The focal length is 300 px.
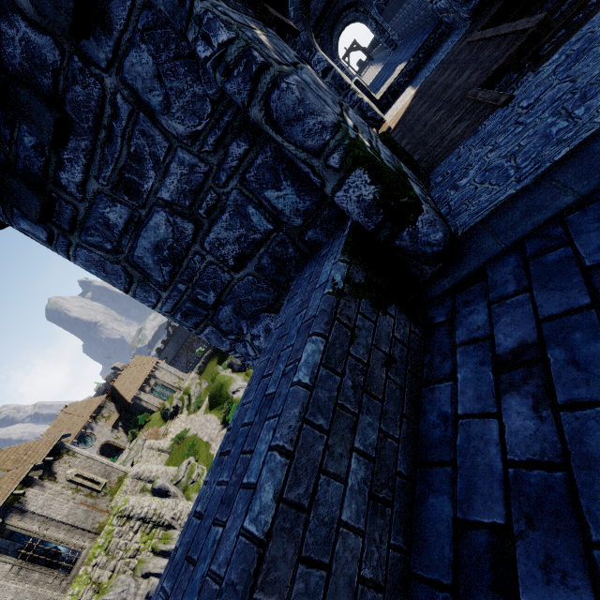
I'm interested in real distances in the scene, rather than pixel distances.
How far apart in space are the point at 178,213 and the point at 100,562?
24.6 metres

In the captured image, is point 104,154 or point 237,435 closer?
point 237,435

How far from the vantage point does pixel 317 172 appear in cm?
262

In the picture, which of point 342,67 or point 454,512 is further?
point 342,67

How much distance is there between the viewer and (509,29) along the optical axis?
196 inches

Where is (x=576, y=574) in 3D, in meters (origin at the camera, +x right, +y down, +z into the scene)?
(1.11, 1.10, 1.20)

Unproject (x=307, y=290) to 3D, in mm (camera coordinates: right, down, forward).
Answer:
(65, -91, 2777)

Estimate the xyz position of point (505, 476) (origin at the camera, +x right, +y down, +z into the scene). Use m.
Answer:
(1.08, 0.93, 1.58)

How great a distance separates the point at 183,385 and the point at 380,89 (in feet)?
151

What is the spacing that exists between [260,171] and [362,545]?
9.65ft

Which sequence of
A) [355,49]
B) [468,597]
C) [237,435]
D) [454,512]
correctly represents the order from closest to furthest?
1. [468,597]
2. [454,512]
3. [237,435]
4. [355,49]

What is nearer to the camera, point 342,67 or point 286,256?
point 286,256

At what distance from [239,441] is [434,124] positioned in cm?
620

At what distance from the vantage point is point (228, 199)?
10.2 ft

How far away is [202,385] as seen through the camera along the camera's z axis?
4106 centimetres

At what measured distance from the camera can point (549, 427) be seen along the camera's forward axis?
155cm

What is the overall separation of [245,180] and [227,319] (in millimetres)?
1934

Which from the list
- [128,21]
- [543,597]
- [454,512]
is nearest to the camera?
[543,597]

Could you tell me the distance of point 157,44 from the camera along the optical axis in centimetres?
240

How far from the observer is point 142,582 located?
17.6 metres

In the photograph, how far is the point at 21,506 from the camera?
17.5 metres

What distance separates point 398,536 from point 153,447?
3676cm

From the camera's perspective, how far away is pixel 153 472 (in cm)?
2425
